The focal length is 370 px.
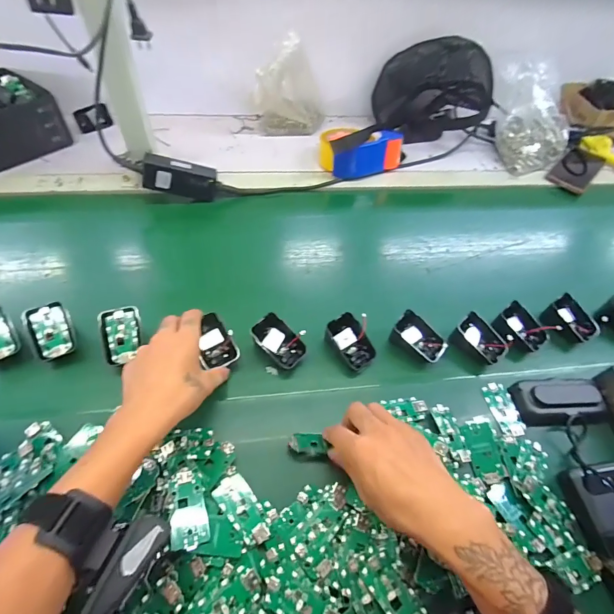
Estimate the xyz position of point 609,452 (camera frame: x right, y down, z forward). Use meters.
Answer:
(0.358, 0.173, 0.434)

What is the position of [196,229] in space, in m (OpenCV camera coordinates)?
(-0.212, -0.149, 0.712)

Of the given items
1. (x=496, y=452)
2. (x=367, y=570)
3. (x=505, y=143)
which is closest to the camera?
(x=367, y=570)

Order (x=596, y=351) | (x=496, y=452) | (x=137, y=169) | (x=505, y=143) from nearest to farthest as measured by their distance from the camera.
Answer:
(x=496, y=452) < (x=596, y=351) < (x=137, y=169) < (x=505, y=143)

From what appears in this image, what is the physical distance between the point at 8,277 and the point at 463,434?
637 millimetres

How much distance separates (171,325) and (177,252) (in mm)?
350

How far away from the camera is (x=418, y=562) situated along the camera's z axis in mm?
336

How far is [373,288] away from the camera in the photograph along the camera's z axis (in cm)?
92.8

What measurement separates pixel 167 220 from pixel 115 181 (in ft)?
0.356

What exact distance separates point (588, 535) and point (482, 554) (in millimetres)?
189

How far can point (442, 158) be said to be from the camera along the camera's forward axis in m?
0.773

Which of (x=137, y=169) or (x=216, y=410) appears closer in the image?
(x=216, y=410)

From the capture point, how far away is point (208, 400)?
431mm

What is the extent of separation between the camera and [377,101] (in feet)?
2.655

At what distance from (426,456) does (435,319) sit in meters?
0.323

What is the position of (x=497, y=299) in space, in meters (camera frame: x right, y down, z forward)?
(0.316, -0.012, 0.609)

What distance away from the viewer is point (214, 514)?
344mm

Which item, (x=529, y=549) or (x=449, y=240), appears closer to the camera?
(x=529, y=549)

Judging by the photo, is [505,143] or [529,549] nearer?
[529,549]

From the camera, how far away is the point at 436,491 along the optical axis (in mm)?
298

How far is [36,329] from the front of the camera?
44.2 centimetres

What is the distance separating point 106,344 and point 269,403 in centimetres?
20.7

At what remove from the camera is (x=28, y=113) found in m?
0.662
